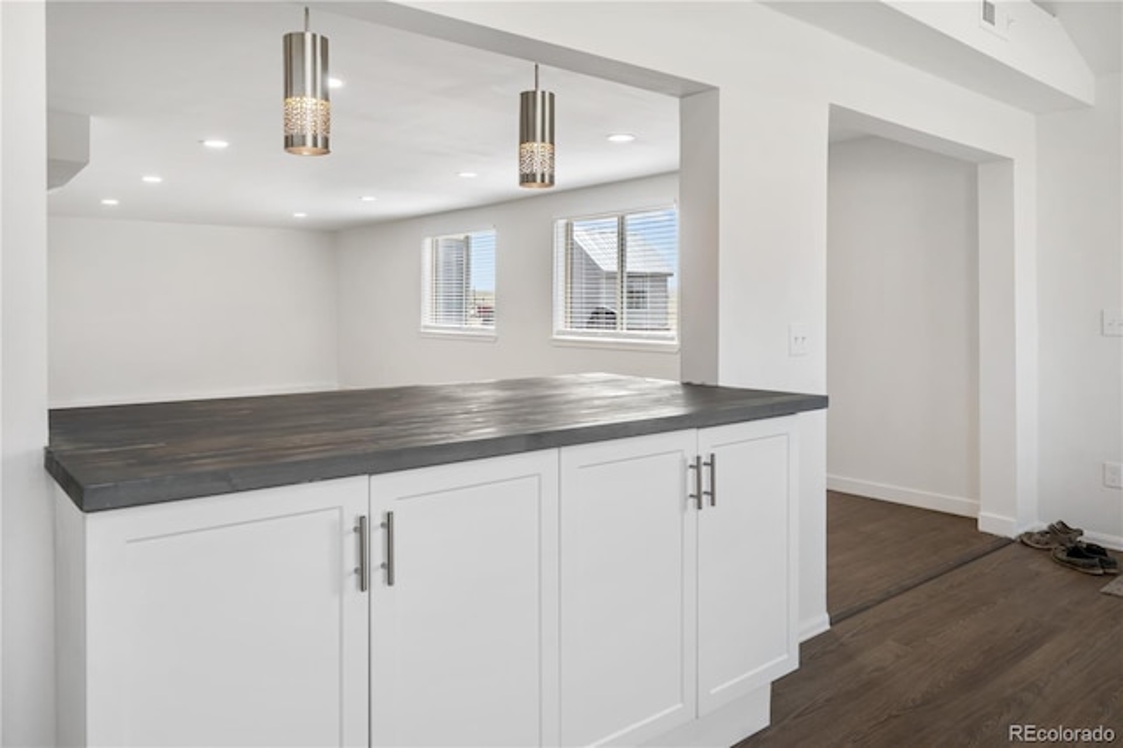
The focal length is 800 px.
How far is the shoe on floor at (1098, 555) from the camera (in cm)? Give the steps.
Edges: (1072, 548), (1119, 569)
True size ≈ 24.4 cm
Apparent size = √((1119 - 1072)² + (569 - 548)²) = 51 px
Distance = focal length × true size / apparent size = 800 × 24.4 / 51 = 382.7 cm
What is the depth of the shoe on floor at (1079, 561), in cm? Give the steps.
Edges: (1052, 552), (1106, 571)
True size ≈ 26.5 cm
Apparent size = √((1106 - 1052)² + (571 - 552)²) = 57 px
Distance = focal length × true size / apparent size = 800 × 26.5 / 57 = 371.9 cm
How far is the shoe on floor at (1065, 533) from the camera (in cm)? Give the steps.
Edges: (1049, 524), (1081, 538)
True size ≈ 18.0 cm
Apparent size = √((1081 - 1049)² + (538 - 524)²) = 35 px
Distance = focal length × true size / apparent size = 800 × 18.0 / 35 = 411.4 cm
